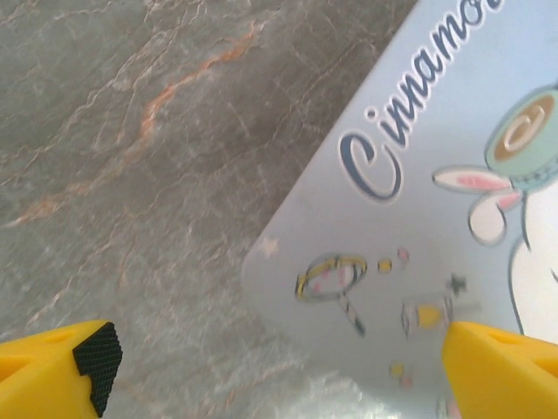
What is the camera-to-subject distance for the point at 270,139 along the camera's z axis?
0.598 ft

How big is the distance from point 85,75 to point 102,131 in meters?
0.03

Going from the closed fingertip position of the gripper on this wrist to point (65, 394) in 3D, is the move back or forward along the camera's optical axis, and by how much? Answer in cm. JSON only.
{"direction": "back", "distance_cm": 2.1}

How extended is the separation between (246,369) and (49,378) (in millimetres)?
126

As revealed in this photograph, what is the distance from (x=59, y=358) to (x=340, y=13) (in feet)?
0.63

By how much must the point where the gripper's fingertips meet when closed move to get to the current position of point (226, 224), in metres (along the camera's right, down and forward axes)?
(-0.027, -0.027, 0.089)

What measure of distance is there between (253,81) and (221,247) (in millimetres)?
90

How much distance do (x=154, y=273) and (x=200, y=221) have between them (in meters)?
0.04

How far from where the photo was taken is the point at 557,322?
166 mm

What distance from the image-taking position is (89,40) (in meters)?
0.19

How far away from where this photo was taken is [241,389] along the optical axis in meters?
0.18

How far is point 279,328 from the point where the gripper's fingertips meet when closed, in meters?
0.09

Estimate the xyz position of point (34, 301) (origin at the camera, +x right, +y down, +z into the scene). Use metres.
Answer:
(-0.134, 0.051, 0.189)

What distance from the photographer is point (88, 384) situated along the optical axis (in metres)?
0.08

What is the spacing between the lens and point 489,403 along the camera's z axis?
0.07 meters

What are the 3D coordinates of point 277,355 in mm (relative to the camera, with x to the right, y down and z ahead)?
(1, 75, 178)

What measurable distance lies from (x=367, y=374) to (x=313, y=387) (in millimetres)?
28

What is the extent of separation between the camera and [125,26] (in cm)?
19.1

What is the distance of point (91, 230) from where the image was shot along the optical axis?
0.19 m

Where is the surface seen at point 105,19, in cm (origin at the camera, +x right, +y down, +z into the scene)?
(-9.6, -10.8, 19.2)

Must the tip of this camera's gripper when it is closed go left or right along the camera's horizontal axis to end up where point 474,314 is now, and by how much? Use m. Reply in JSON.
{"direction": "right", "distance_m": 0.098}

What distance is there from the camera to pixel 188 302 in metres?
0.18
